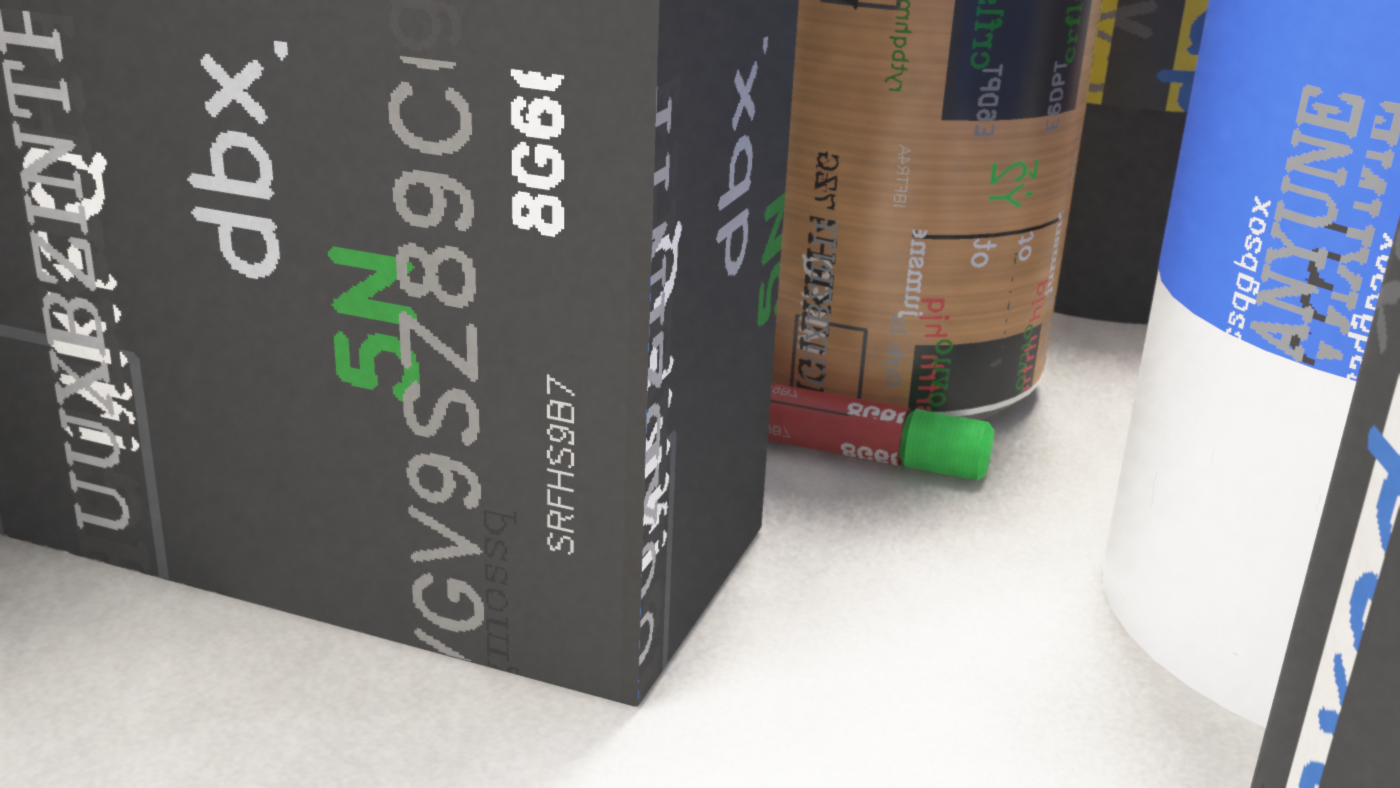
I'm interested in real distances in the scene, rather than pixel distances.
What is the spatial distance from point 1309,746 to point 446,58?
0.288 ft

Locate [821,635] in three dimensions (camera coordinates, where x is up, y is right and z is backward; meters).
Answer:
(-0.028, 0.014, -0.156)

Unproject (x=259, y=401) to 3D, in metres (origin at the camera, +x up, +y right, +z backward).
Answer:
(-0.001, -0.047, -0.144)

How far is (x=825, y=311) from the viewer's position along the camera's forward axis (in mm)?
198

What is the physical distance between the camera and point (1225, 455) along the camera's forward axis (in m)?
0.140

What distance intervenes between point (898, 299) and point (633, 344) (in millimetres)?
78

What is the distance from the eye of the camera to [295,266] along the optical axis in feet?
0.445

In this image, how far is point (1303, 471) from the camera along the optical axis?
0.133 metres

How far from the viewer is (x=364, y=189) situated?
0.129 m

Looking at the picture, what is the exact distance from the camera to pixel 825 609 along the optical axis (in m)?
0.161

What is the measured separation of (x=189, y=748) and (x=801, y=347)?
0.341 feet

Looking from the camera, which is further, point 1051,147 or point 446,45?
point 1051,147

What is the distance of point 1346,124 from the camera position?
12.2 centimetres

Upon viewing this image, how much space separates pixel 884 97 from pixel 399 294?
8.0cm

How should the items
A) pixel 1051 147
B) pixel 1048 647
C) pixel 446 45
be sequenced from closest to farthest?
pixel 446 45
pixel 1048 647
pixel 1051 147

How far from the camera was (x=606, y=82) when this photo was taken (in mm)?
117

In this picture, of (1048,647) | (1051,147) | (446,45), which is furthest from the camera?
(1051,147)

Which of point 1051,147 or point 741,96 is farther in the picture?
point 1051,147

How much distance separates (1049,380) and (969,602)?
0.245 ft

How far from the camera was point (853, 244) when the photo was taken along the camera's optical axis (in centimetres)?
19.3

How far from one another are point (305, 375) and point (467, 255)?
25 mm

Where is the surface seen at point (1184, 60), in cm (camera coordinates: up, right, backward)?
(5.8, 8.4, -23.5)
